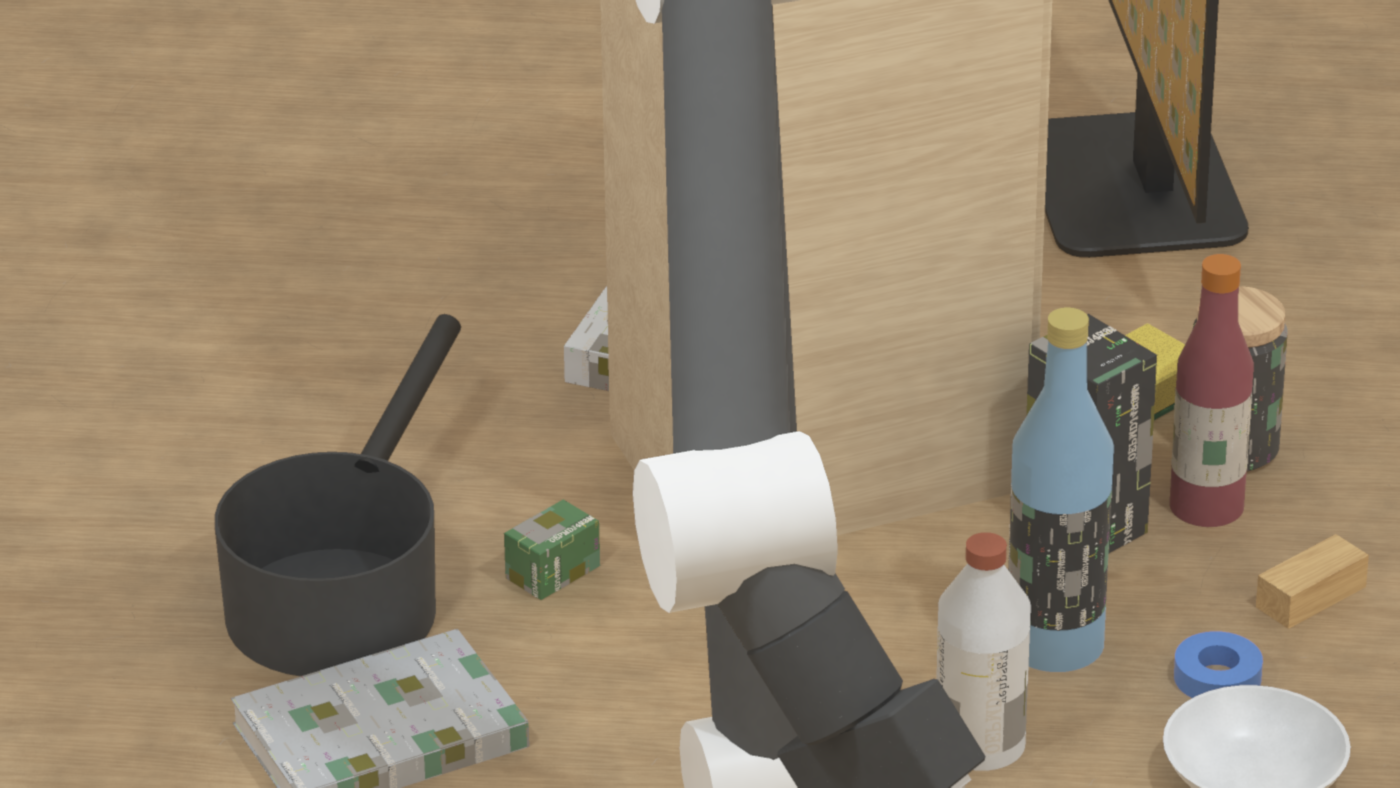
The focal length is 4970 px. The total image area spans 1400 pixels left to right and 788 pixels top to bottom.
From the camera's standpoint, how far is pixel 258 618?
149.90 inches

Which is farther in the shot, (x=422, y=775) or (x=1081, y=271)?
(x=1081, y=271)

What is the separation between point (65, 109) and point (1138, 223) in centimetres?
98.3

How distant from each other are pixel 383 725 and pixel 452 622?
6.59 inches

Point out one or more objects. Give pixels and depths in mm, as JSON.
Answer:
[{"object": "box", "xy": [552, 549], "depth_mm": 3884}, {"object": "pot", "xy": [334, 544], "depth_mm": 3950}]

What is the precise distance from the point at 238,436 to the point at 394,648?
0.35 m

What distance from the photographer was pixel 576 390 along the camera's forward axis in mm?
4140

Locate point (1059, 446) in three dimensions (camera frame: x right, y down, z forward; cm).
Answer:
(26.8, 3.9, 371.1)

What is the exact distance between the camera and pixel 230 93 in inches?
178.66

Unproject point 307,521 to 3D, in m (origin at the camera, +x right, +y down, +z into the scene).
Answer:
(-0.310, 0.101, 3.934)

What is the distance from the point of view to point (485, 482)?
4033 millimetres

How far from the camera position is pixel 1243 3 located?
4.66m

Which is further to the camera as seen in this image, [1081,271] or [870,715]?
[1081,271]

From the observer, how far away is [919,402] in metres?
3.93

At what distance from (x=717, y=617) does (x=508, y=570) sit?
46.6 centimetres

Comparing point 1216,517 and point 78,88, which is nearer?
point 1216,517

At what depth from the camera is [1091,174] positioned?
14.413 feet

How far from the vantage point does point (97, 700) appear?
380.1 centimetres
